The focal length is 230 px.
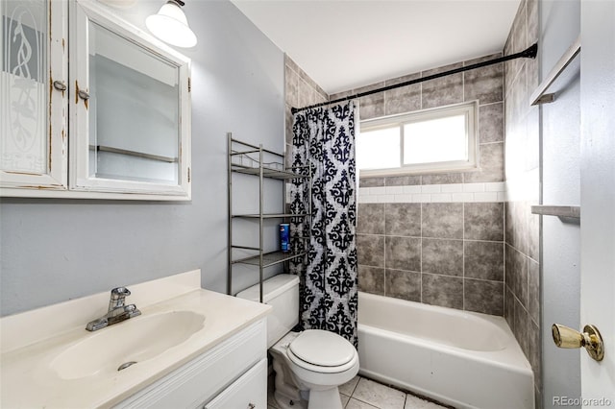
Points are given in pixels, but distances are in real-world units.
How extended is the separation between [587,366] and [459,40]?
2.16m

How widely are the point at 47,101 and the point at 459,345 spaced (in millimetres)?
2777

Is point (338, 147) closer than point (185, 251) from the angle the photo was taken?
No

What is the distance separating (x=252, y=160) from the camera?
1.59 metres

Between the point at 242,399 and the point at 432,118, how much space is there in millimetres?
2460

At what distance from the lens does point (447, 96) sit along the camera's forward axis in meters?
2.04

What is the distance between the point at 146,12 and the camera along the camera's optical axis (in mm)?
1013

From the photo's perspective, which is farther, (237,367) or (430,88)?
(430,88)

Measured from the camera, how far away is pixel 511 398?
50.8 inches

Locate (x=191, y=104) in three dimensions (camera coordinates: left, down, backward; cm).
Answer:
(60, -52, -119)

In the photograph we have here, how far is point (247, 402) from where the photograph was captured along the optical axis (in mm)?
868

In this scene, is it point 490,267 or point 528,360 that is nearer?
point 528,360

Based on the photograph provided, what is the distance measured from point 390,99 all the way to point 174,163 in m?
2.05

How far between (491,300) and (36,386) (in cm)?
254

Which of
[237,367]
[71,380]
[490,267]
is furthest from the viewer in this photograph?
[490,267]

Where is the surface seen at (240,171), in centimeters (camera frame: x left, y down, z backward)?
(43, -21, -147)

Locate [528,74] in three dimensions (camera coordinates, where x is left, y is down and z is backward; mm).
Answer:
(-1288, -761, -1348)

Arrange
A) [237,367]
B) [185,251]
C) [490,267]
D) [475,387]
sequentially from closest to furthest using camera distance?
[237,367] → [185,251] → [475,387] → [490,267]

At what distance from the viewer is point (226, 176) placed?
1.39 meters

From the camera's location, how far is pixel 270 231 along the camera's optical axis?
1.78m

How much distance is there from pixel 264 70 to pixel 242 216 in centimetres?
112

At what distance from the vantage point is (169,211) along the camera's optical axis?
1.09 metres

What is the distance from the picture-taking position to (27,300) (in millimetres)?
706
